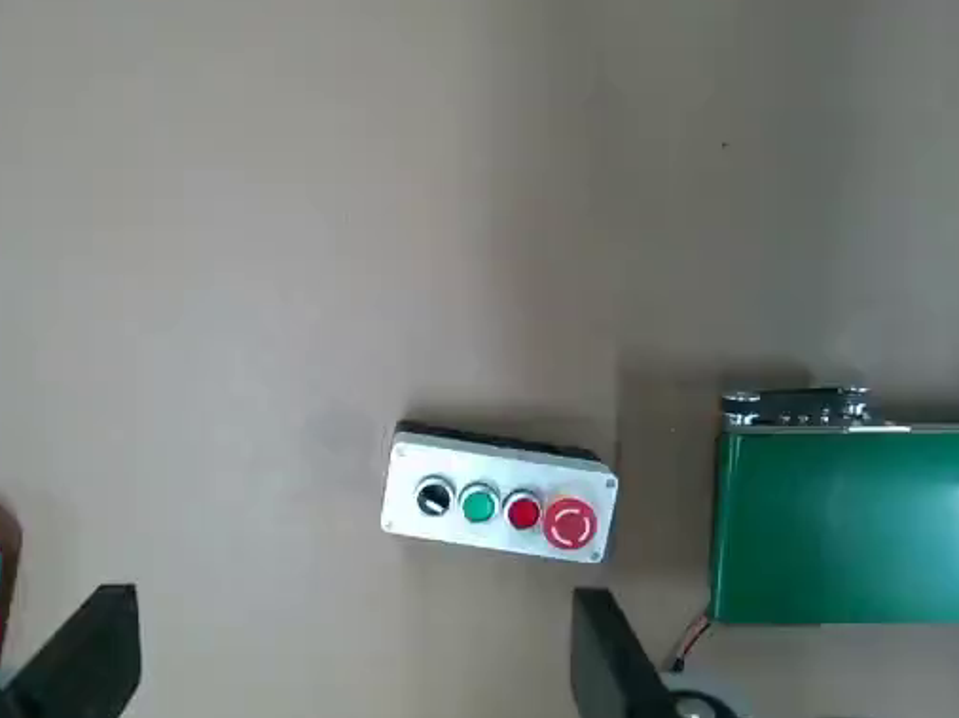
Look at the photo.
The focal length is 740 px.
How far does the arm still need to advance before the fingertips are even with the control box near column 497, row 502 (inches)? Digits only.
14.8

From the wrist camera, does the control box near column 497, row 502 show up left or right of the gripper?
right

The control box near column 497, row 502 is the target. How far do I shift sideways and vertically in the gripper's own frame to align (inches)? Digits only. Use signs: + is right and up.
2.9, -4.0

